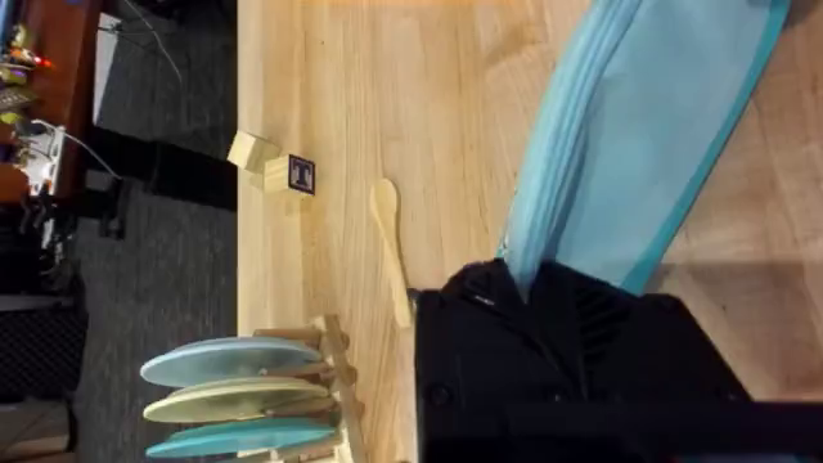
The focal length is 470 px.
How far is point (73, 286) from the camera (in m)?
2.664
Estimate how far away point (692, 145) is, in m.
0.217
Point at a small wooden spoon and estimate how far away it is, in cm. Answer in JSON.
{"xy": [383, 201], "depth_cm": 34.8}
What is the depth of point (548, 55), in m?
0.295
